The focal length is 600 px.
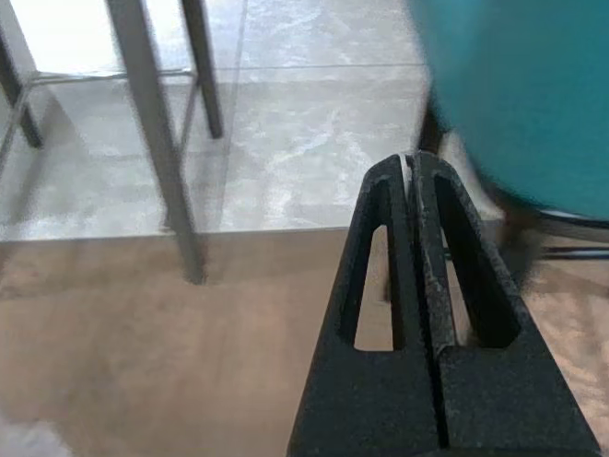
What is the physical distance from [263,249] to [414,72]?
707 millimetres

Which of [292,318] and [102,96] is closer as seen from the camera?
[292,318]

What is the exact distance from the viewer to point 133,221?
1.146 m

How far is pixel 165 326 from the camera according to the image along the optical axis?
3.225 feet

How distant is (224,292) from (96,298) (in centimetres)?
20.7

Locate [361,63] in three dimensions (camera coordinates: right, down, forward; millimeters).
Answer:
(152, -437, 1546)

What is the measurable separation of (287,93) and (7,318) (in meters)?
0.777

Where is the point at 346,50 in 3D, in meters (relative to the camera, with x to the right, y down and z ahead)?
(0.117, -0.486, 1.596)

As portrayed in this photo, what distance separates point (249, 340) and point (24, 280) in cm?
40.6

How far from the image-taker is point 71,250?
1102 mm

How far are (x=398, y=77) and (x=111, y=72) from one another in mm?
721

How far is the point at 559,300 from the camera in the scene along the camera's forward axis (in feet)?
3.200

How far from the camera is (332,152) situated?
128.2 centimetres

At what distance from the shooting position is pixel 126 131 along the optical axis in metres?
1.348

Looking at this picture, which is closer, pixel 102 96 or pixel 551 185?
pixel 551 185

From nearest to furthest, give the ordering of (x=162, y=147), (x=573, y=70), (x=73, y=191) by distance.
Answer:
(x=573, y=70)
(x=162, y=147)
(x=73, y=191)

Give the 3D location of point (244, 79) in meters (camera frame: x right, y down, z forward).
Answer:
(-0.147, -0.374, 1.498)

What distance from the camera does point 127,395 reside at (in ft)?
2.958

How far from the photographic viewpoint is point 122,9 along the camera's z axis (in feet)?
2.303

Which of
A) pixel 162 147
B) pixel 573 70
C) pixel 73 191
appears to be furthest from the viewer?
pixel 73 191

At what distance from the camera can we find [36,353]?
3.145 feet

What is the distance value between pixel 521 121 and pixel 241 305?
29.12 inches
